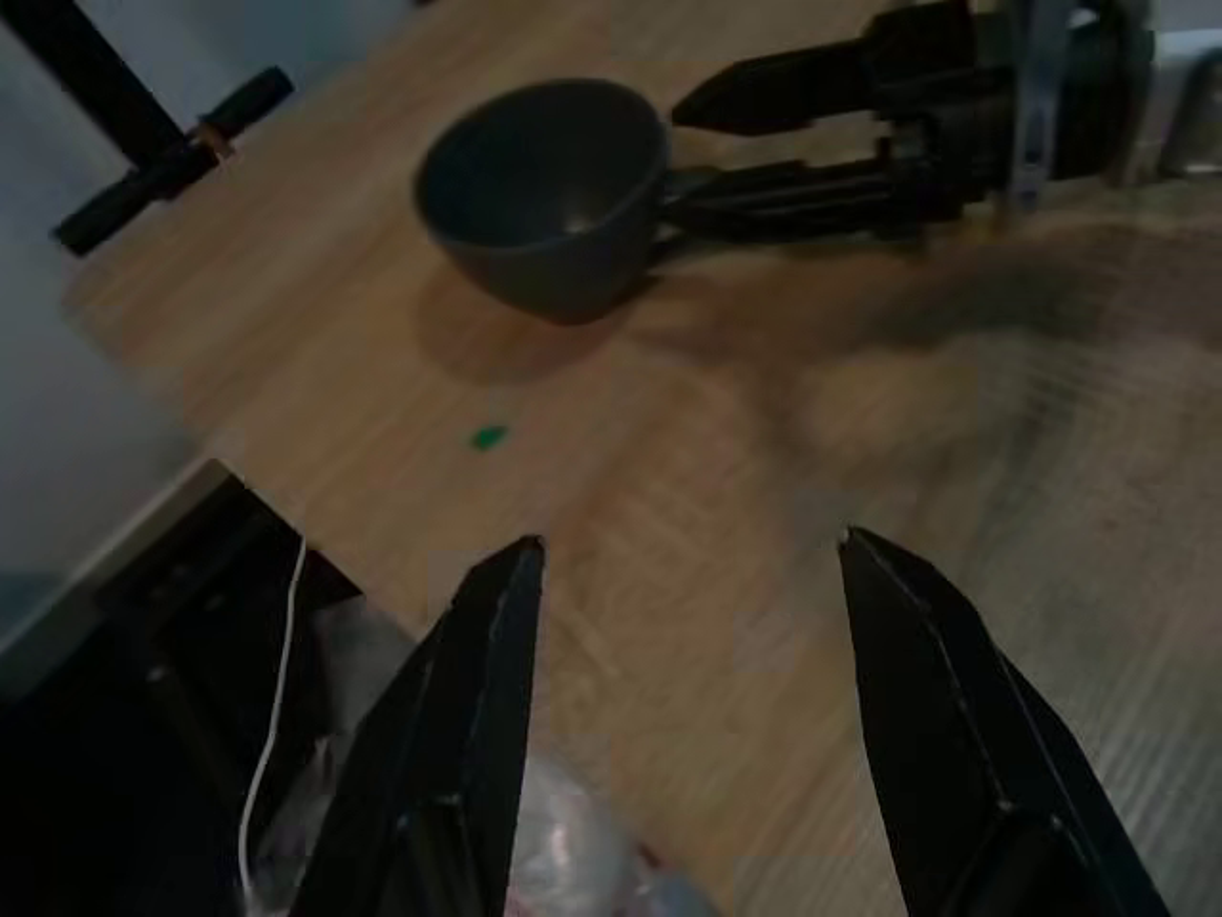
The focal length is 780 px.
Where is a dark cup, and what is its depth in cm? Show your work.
Position in the image: (575, 211)
Edges: (424, 162), (658, 221)
Size in pixels = sqrt((658 - 424)**2 + (221 - 162)**2) = 241 px
True size ~ 9.7 cm
Distance = focal length * true size / size in pixels = 780 * 9.7 / 241 = 31.4 cm
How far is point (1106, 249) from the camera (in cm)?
29.6
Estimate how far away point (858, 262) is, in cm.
31.4
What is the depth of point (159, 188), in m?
0.723
